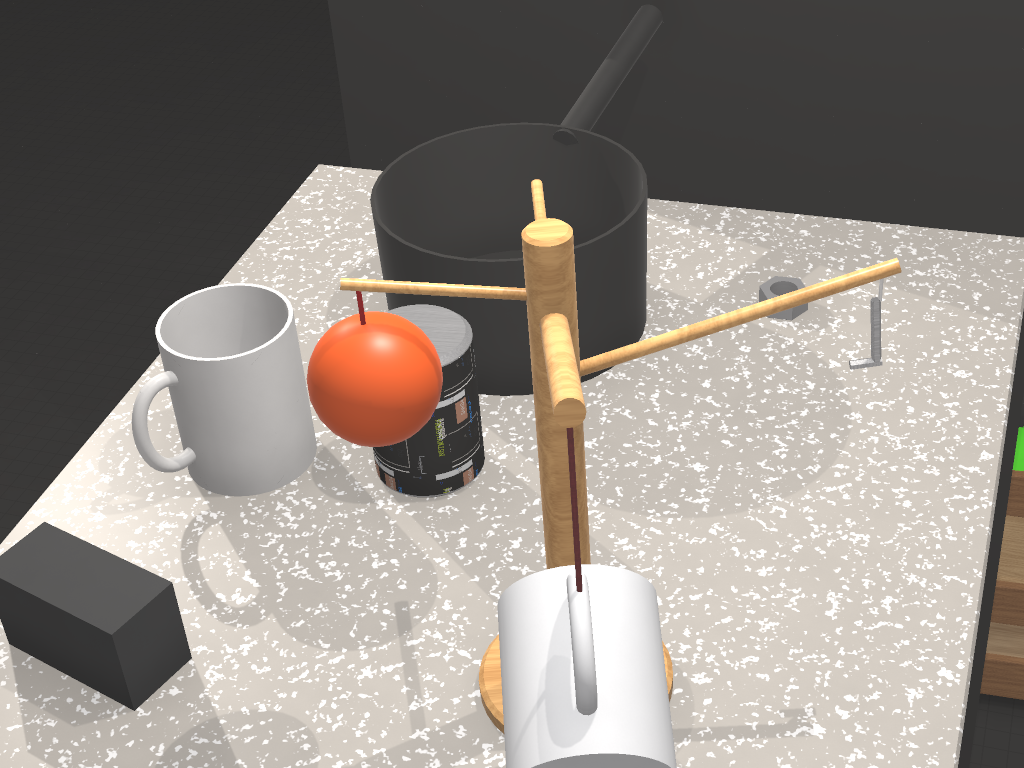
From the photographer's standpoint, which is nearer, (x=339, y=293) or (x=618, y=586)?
(x=618, y=586)

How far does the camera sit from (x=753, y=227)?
1334mm

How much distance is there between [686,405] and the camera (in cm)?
114.9

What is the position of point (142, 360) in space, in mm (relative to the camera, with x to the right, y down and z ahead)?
(-641, -41, 2843)

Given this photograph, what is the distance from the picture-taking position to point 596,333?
1161 mm

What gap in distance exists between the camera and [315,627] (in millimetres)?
996

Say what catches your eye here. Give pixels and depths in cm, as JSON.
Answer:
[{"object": "hex key", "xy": [875, 339], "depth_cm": 80.8}]

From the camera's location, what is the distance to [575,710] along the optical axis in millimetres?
759

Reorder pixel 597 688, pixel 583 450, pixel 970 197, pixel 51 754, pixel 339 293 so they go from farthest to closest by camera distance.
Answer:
pixel 970 197 → pixel 339 293 → pixel 51 754 → pixel 583 450 → pixel 597 688

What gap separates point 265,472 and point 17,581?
7.63 inches

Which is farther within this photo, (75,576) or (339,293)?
(339,293)

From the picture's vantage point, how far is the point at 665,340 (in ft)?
2.626

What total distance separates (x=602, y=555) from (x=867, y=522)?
170mm

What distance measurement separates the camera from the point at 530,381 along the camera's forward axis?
3.820ft

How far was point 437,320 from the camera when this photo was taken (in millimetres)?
1059

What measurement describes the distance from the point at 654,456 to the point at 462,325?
0.164 m

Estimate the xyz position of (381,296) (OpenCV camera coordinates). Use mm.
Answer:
(-103, -69, 1289)

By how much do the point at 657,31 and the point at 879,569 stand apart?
0.571m
